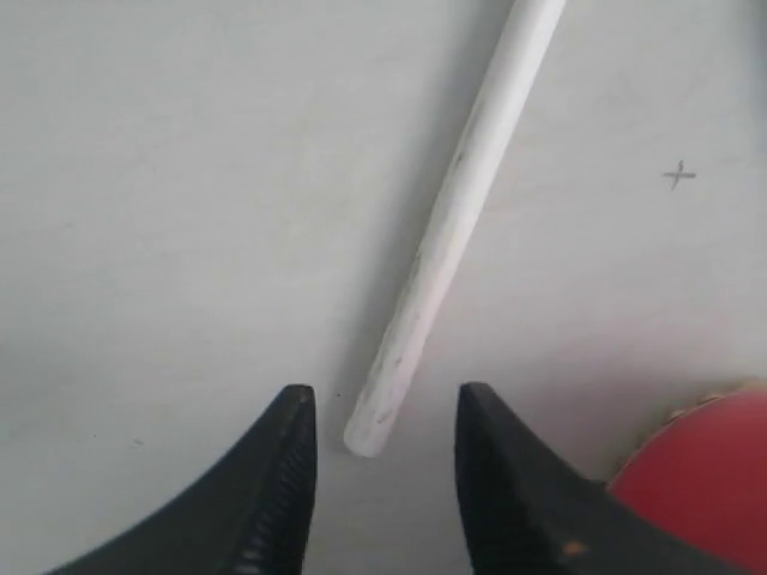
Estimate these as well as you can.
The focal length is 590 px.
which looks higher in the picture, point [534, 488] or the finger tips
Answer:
The finger tips.
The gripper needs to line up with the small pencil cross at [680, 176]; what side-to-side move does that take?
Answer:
Right by 0.093 m.
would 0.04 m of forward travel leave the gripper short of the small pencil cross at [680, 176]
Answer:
Yes.
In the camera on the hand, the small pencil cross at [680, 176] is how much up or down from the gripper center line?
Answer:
Up by 0.034 m.
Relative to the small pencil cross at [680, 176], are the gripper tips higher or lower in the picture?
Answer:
Lower.
